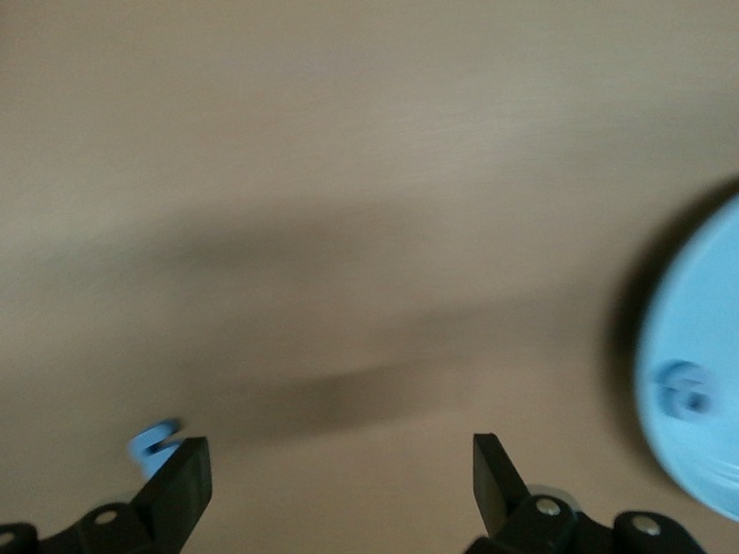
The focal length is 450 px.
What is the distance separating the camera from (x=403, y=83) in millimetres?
212

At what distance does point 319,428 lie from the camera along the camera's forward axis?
245mm

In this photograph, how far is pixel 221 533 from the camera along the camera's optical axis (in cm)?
25.7

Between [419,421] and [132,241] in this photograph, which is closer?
[132,241]

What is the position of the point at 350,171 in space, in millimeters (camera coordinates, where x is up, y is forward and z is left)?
(53, 219, 11)

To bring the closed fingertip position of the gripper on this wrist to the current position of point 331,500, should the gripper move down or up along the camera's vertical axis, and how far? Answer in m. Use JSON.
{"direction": "down", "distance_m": 0.067}

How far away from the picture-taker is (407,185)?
22.1cm

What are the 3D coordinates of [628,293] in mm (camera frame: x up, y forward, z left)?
(-8, 232, -134)

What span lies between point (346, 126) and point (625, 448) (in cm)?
23.2

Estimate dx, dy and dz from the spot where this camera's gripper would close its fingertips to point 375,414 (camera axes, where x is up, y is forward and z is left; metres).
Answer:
(-0.015, 0.080, -0.013)

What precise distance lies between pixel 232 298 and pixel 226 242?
0.029m

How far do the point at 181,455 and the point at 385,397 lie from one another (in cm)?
12.7

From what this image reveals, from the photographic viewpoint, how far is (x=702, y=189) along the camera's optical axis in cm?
22.2

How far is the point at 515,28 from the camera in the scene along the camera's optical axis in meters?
0.208

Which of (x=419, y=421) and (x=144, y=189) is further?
(x=419, y=421)

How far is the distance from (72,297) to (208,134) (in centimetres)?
11.1

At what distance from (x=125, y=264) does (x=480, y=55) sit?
0.668 ft

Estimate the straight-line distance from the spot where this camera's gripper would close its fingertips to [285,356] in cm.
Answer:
8.3

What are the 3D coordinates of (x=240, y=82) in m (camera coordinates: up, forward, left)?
(0.093, 0.211, 0.062)

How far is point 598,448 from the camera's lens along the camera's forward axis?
24.9 cm

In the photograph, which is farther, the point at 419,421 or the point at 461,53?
the point at 419,421

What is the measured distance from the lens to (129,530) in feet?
0.323

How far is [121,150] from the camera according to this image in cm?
21.6

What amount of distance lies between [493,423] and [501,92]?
0.172 m

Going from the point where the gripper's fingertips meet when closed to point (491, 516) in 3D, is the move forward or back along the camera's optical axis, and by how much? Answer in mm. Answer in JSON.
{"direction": "back", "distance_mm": 38}
